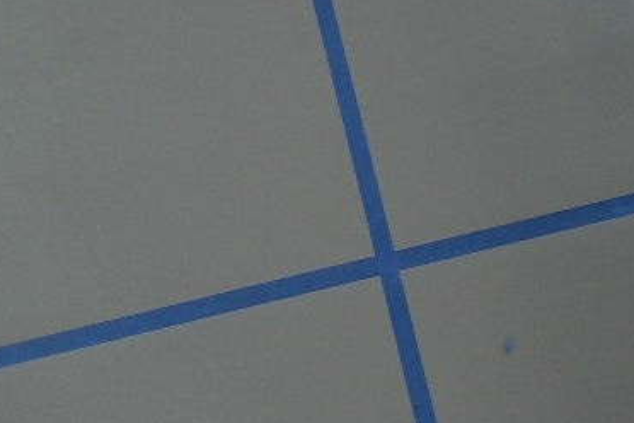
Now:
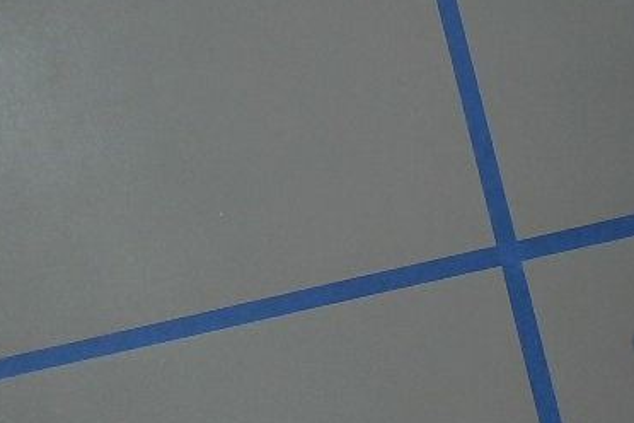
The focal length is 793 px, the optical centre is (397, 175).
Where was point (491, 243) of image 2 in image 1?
[370, 253]
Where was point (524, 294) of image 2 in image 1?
[401, 302]
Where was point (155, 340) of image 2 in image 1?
[29, 356]
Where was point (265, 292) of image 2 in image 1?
[143, 305]
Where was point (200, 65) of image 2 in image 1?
[77, 76]
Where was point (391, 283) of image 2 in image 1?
[271, 295]
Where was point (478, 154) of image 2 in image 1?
[357, 166]
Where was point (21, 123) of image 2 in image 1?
out of view
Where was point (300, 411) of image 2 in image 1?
out of view
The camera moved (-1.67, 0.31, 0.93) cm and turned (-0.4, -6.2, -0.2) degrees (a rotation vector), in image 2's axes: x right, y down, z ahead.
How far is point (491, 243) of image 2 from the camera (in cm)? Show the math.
Match in image 1: (370, 253)
Lens distortion: small
With the camera's turn undone = (370, 253) rotated by (0.4, 6.2, 0.2) degrees = (456, 248)
Disparity in x = 456 - 491 = -35 px
Pixels from centre = 456 - 397 = 59 px
Depth = (focal length × move right - pixels from centre × move ahead) / disparity = (793 × (-1.67) - 59 × 0.93) / (-35) = (-1324.31 - 54.87) / (-35) = -1379.18 / (-35) = 39.4 cm
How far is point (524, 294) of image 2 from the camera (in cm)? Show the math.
Match in image 1: (401, 302)
Lens distortion: small
With the camera's turn undone = (401, 302) rotated by (0.4, 6.2, 0.2) degrees = (487, 297)
Disparity in x = 487 - 524 = -37 px
Pixels from centre = 487 - 397 = 90 px
Depth = (focal length × move right - pixels from centre × move ahead) / disparity = (793 × (-1.67) - 90 × 0.93) / (-37) = (-1324.31 - 83.7) / (-37) = -1408.01 / (-37) = 38.1 cm
